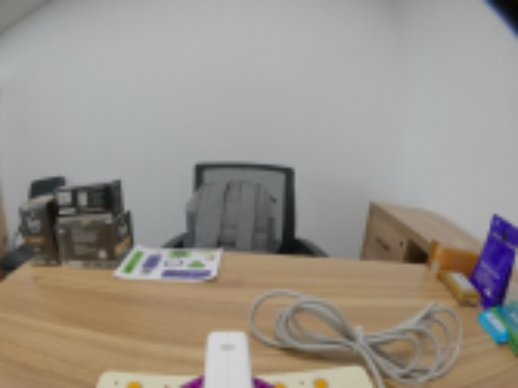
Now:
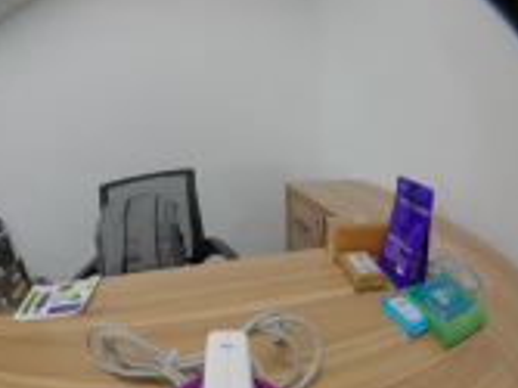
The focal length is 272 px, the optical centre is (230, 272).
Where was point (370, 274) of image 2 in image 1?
[469, 292]
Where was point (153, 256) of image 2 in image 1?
[249, 243]
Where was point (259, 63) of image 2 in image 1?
[353, 80]
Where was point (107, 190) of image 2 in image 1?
[202, 171]
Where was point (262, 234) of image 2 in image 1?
[332, 246]
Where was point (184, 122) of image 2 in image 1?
[278, 122]
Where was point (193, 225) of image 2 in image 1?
[286, 222]
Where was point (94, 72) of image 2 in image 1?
[192, 54]
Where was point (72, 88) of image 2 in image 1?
[167, 64]
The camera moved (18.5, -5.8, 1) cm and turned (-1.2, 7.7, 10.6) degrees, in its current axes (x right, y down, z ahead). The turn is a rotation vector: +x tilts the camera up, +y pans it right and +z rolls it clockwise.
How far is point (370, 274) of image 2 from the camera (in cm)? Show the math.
In image 1: (469, 292)
Lens distortion: too large to triangulate
Estimated depth ≈ 43.3 cm
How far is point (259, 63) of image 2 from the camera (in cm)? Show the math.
In image 1: (353, 80)
Lens distortion: too large to triangulate
Estimated depth ≈ 121.7 cm
